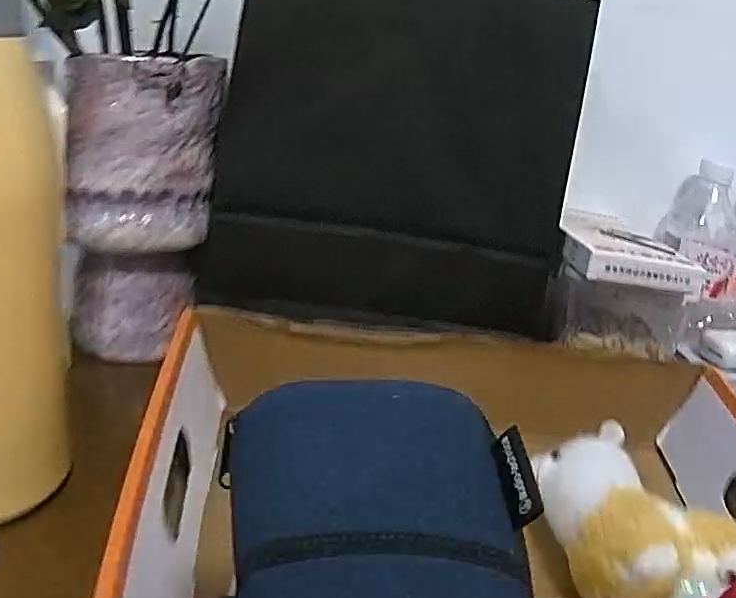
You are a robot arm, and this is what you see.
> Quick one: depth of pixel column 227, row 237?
Pixel column 227, row 237 appears at a camera distance of 54.0 cm.
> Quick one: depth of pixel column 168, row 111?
Pixel column 168, row 111 appears at a camera distance of 50.2 cm.
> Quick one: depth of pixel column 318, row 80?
Pixel column 318, row 80 appears at a camera distance of 51.3 cm.
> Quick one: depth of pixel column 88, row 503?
Pixel column 88, row 503 appears at a camera distance of 38.3 cm.
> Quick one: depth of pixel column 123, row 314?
Pixel column 123, row 314 appears at a camera distance of 55.5 cm.
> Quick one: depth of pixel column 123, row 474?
Pixel column 123, row 474 appears at a camera distance of 41.6 cm.
